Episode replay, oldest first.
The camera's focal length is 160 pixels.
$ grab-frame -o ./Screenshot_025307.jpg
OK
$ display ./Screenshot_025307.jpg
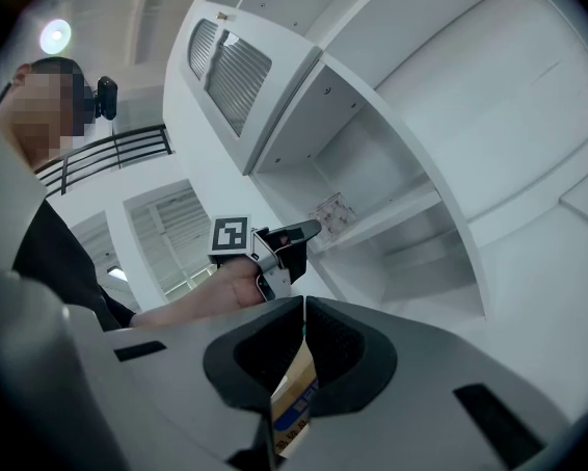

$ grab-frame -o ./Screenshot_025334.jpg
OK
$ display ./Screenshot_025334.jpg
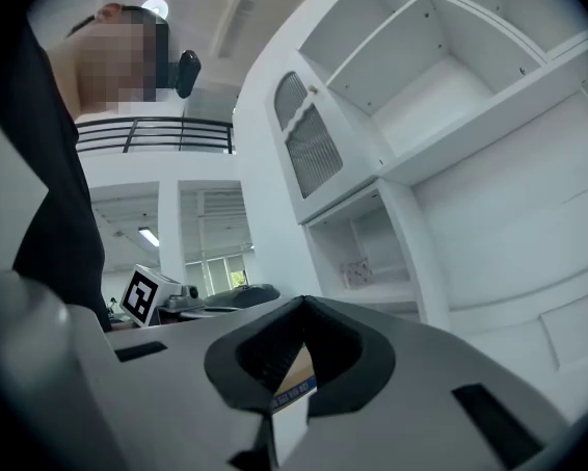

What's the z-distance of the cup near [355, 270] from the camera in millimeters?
555 millimeters
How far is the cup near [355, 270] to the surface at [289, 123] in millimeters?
593 millimeters
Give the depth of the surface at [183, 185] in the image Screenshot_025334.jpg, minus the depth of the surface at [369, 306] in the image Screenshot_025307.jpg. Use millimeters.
1396 millimeters
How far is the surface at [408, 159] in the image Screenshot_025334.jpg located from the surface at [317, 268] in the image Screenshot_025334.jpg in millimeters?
388 millimeters
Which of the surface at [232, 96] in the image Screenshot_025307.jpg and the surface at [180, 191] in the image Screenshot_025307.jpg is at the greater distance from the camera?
the surface at [180, 191] in the image Screenshot_025307.jpg
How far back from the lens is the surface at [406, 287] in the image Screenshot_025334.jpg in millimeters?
305 millimeters
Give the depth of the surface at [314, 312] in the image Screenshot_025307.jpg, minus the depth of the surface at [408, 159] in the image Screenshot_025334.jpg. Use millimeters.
-128 millimeters
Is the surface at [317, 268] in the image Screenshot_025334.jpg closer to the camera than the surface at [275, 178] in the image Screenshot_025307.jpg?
no
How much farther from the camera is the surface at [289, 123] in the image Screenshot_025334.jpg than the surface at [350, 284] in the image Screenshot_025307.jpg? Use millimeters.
112 millimeters
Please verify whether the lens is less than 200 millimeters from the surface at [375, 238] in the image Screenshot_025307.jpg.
no
